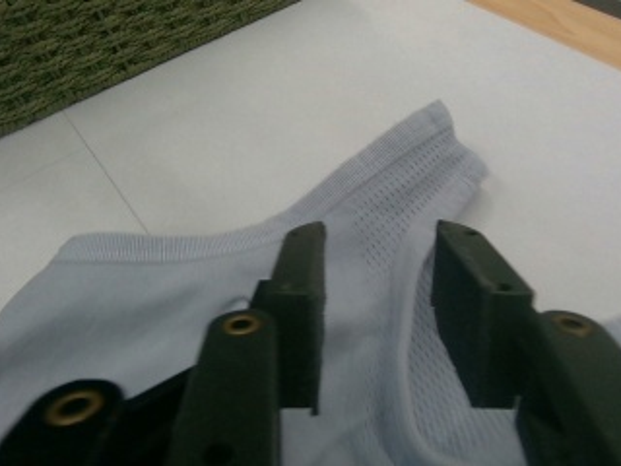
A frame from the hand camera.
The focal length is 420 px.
Please give distance of the point at (196,142) from the light blue garment at (222,292).
(A) 239 mm (B) 122 mm
Answer:
B
What is the Euclidean distance between the point at (526,418) and the point at (179,43)?
(A) 55 mm (B) 100 mm (C) 182 mm (D) 329 mm
Answer:
D
Could you tell me how far apart the point at (57,270) and the point at (381,78) really are?
(A) 222 mm (B) 145 mm (C) 94 mm
Answer:
A
What's the camera-distance offset of the point at (179,43) beyond the point at (325,169)?
(A) 72 mm (B) 34 mm
Answer:
A
